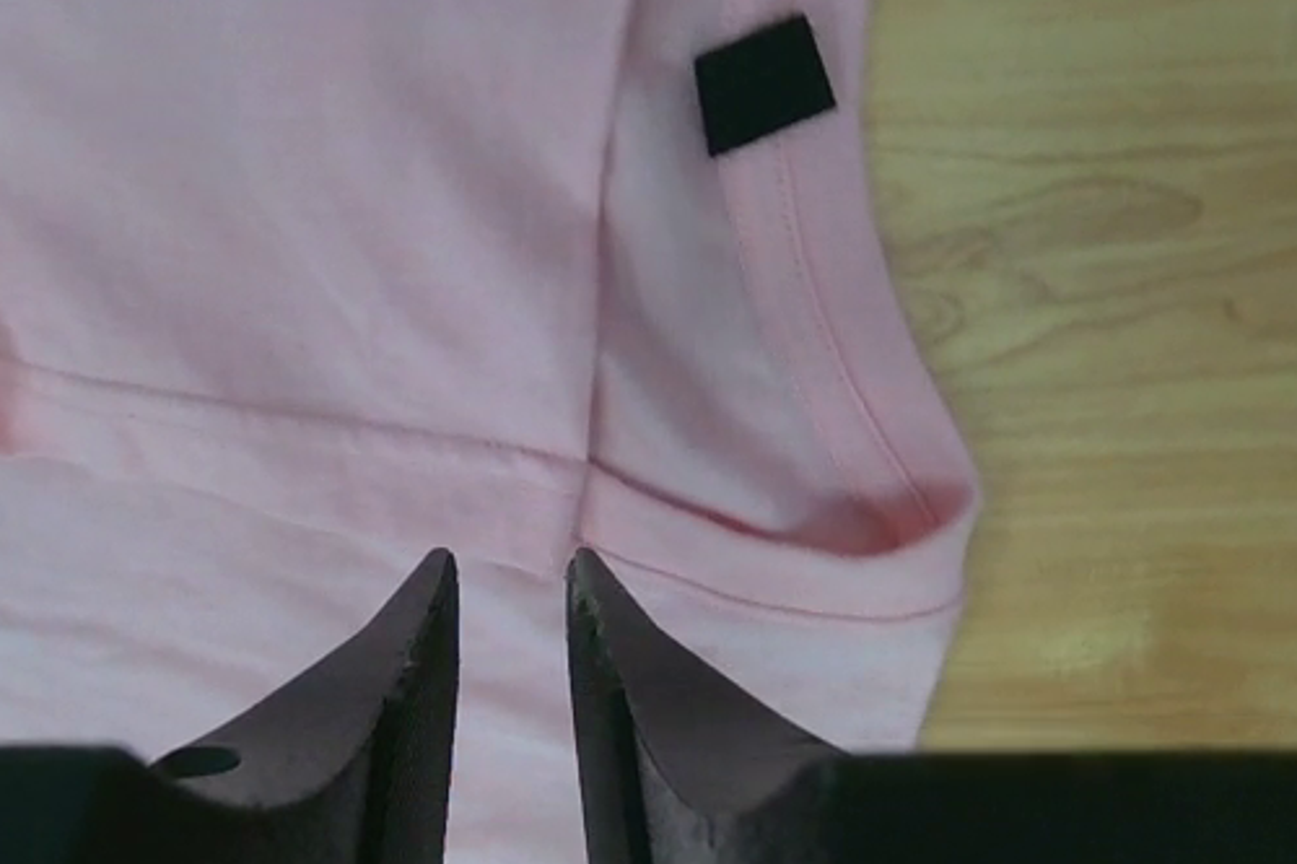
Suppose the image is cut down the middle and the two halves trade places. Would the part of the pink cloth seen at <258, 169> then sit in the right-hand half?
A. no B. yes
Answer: B
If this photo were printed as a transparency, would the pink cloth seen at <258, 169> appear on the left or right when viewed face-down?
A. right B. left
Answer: A
